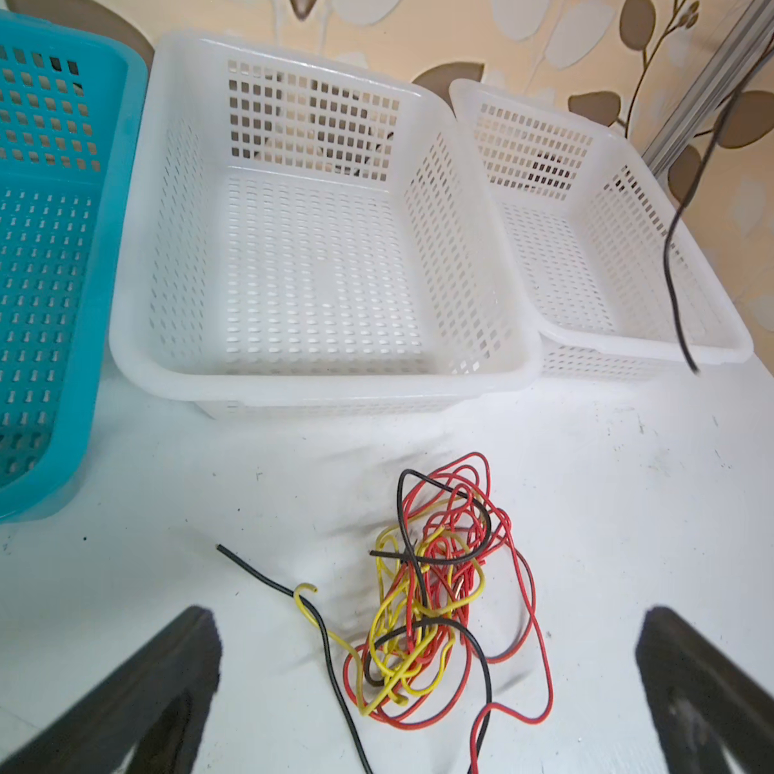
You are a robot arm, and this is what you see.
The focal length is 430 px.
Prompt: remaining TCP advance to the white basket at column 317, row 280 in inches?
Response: Approximately 13.6 in.

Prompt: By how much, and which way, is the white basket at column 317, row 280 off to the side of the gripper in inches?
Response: 4.0 in to the left.

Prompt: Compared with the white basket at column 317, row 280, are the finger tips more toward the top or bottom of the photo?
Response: Bottom.

